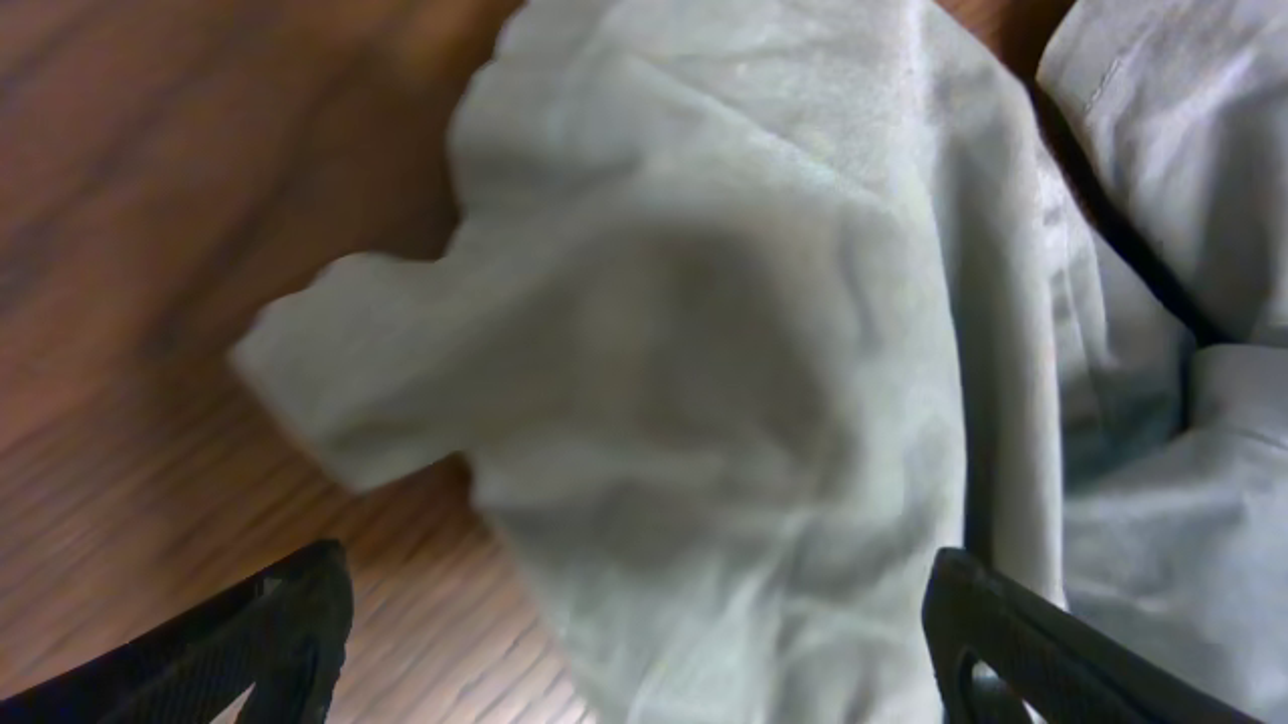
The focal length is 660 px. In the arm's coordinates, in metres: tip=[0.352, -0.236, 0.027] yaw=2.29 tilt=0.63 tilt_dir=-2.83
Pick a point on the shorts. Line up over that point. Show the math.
Shorts: pixel (705, 342)
Going straight down, the gripper lands at: (597, 569)
Error right in the picture ≈ 0.012 m
Error up in the picture ≈ 0.039 m
Picture right, in the arm's axes = (cos(yaw), sin(yaw)) = (cos(2.29), sin(2.29)) = (-0.659, 0.752)
Picture up, in the arm's axes = (-sin(yaw), cos(yaw)) = (-0.752, -0.659)
Move = error right · picture right + error up · picture up = 0.012 · (-0.659, 0.752) + 0.039 · (-0.752, -0.659) = (-0.037, -0.017) m
New position = tip + move = (0.352, -0.236) + (-0.037, -0.017) = (0.315, -0.253) m
Distance to move = √((-0.037)² + (-0.017)²) = 0.041 m
Lined up before the move (within 0.02 m)? 0.041 ≥ 0.02, so no
